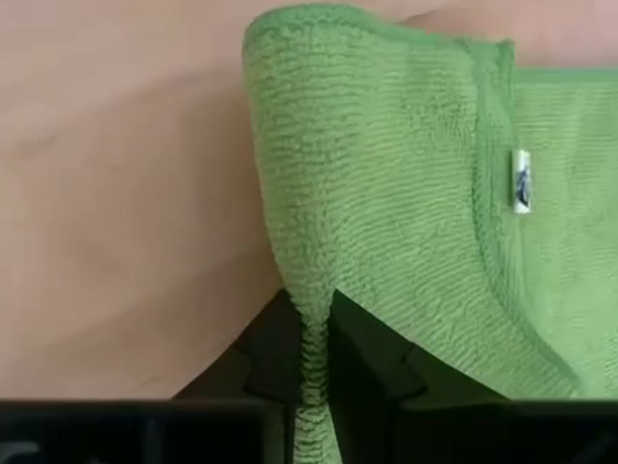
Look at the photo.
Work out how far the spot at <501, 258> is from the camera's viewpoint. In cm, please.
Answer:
Estimated at 16.2 centimetres.
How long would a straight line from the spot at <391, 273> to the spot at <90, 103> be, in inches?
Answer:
Approximately 3.8 inches.
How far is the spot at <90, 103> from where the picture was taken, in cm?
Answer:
Looks like 10.5 centimetres.
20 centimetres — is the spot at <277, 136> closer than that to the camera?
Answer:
yes
